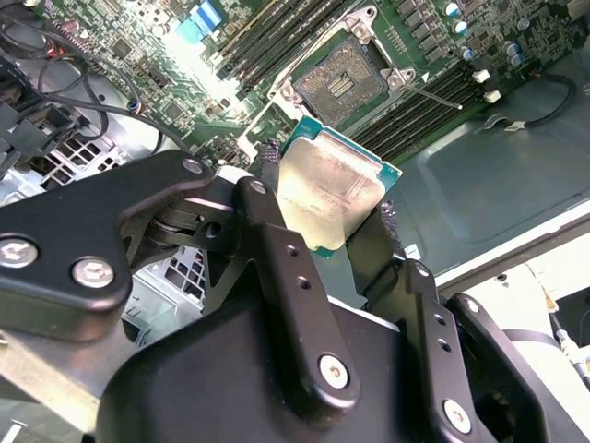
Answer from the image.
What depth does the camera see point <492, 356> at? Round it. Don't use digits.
ten centimetres

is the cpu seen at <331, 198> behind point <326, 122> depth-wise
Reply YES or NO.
NO

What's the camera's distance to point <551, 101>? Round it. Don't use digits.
twenty-five centimetres

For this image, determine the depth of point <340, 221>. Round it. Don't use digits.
fifteen centimetres

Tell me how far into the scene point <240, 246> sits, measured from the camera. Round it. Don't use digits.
ten centimetres

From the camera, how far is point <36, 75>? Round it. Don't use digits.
twenty-eight centimetres

